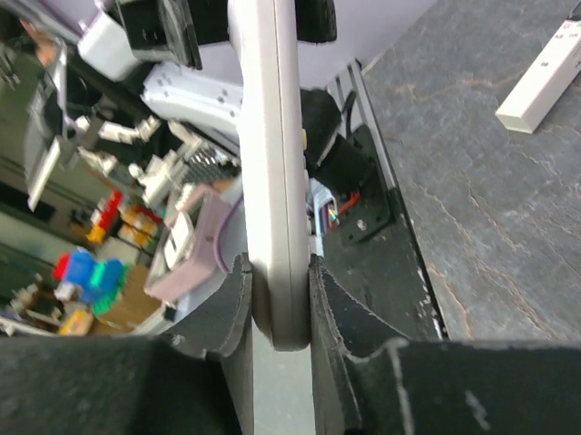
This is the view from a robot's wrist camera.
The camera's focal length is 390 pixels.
From the camera, how far is pixel x=572, y=313 in centimetres? A rough figure will do. Spell it out. twenty-five centimetres
closest to cam between pixel x=355, y=62 and pixel x=48, y=314? pixel x=355, y=62
Depth estimate for pixel x=197, y=231, please. Measure in centimetres. A rough figure will do. Spell it out. seventy-two centimetres
please estimate depth for pixel x=538, y=148
Measure in centimetres. A rough figure will do. Spell it out. thirty-three centimetres
How much distance lies between pixel x=355, y=62 and pixel x=572, y=313, point to point in centimetres? A rough figure will do. Spell it out. fifty-seven centimetres
Could you check if pixel x=257, y=95 is closer to the camera than 6.5 centimetres? Answer yes or no. no
